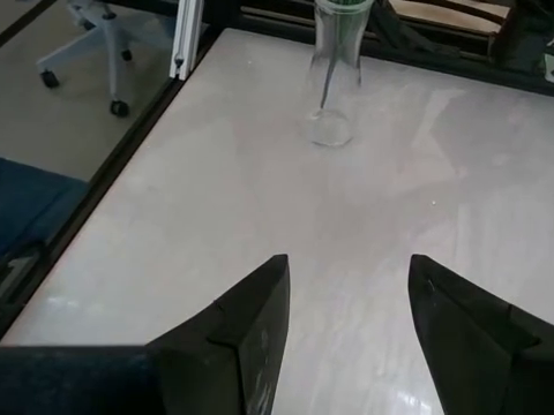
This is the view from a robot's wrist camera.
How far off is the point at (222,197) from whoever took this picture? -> Roughly 34.5 cm.
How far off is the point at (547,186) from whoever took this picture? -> Roughly 33.2 cm.
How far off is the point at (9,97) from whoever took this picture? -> Roughly 166.1 cm.
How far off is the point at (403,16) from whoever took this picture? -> Roughly 45.7 cm.
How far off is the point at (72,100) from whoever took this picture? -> Roughly 162.9 cm.
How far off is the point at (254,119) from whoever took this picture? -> Roughly 39.6 cm.
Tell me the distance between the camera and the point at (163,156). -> Roughly 37.4 cm.
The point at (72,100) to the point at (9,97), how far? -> Roughly 26.4 cm.
